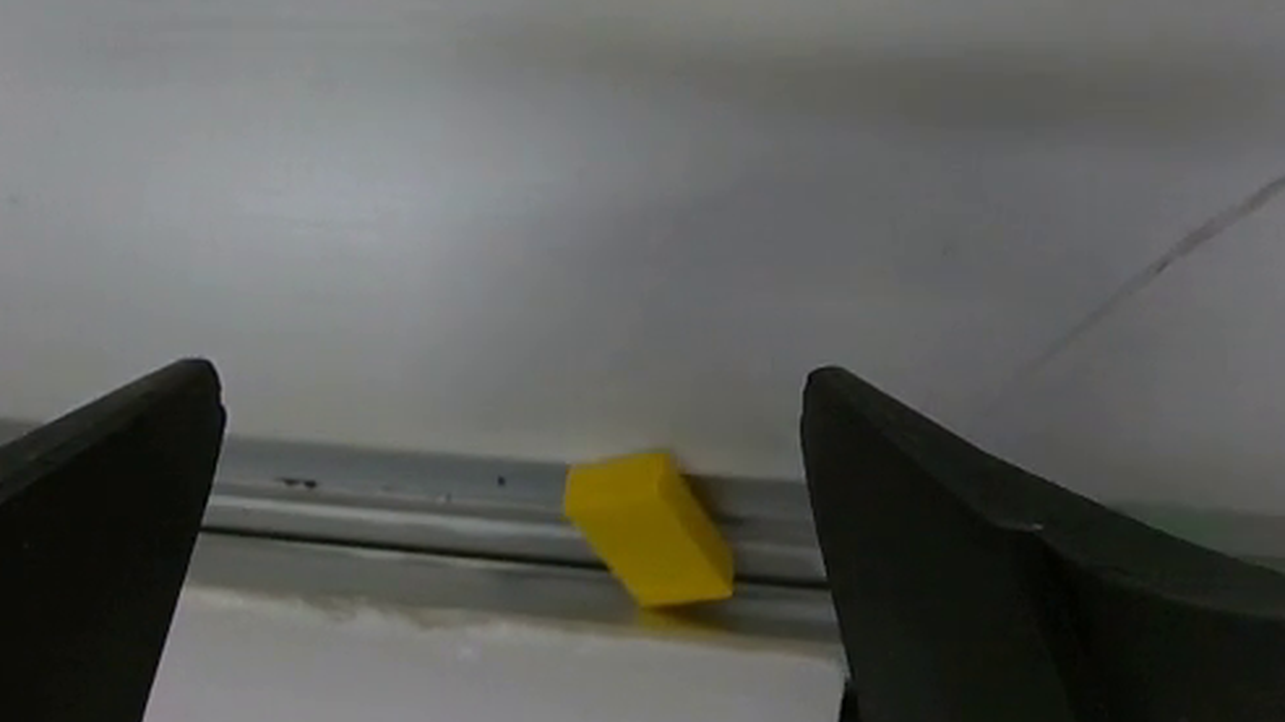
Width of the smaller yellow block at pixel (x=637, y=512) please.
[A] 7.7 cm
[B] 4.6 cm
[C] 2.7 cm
C
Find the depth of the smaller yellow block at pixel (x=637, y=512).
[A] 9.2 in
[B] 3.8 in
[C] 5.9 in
A
